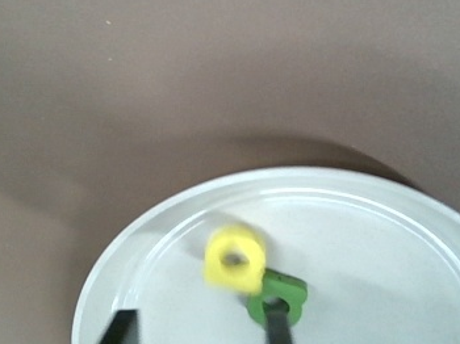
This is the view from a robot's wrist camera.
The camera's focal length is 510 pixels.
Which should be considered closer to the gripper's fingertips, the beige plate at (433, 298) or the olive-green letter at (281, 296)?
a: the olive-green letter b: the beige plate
a: the olive-green letter
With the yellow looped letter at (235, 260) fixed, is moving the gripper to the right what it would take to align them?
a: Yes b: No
a: Yes
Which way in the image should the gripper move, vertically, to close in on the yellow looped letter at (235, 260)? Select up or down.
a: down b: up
b: up
